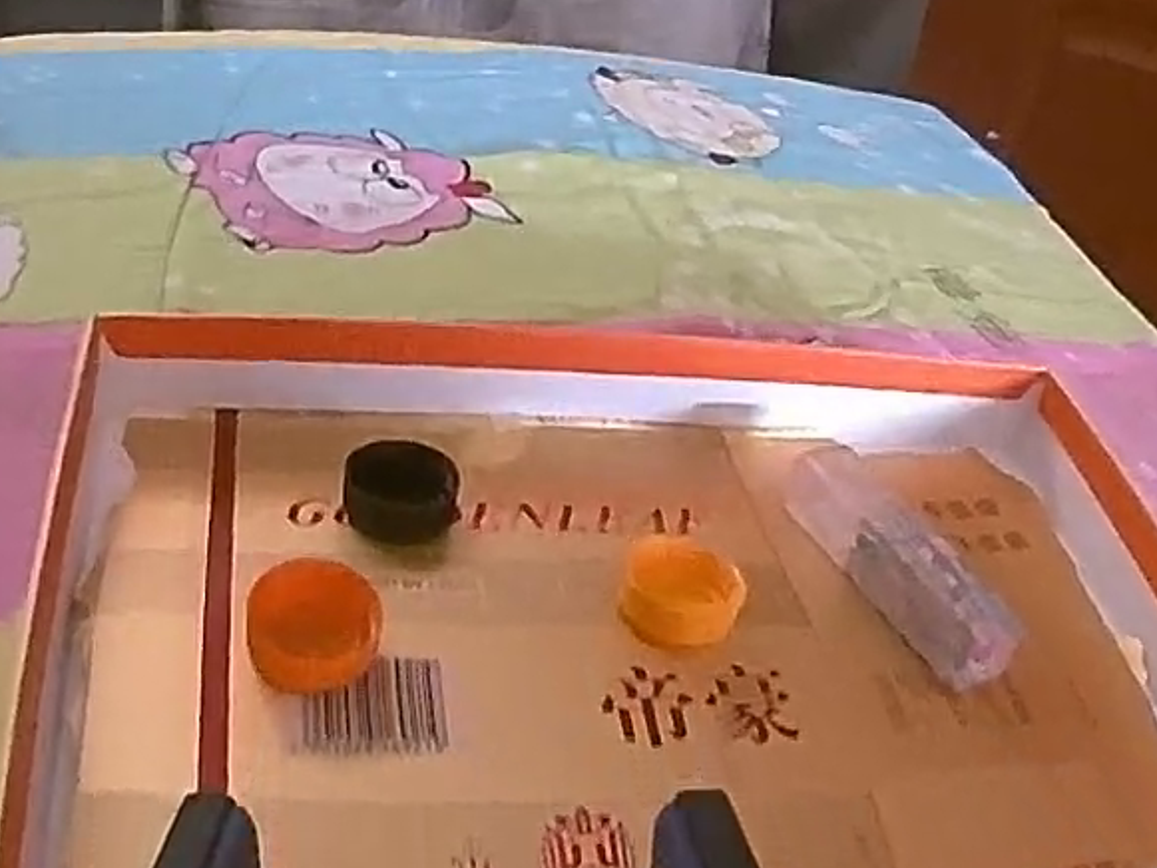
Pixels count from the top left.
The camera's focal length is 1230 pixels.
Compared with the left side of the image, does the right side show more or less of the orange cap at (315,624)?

Less

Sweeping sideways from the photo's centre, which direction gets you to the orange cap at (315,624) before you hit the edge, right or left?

Left

